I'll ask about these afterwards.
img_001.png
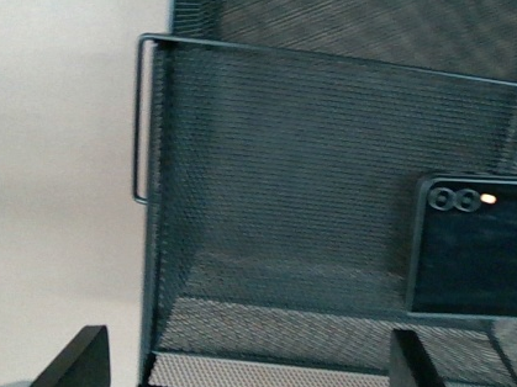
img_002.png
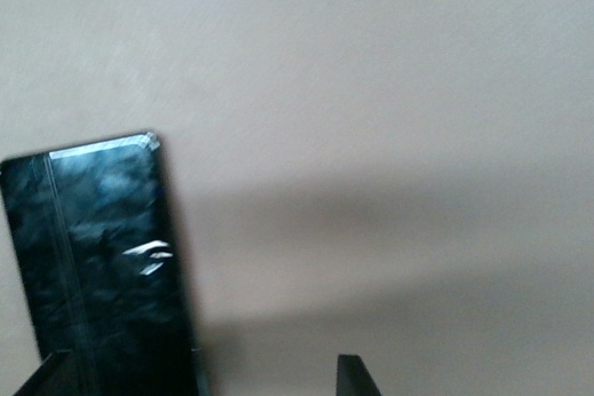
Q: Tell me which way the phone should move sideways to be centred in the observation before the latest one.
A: left
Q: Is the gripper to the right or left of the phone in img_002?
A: right
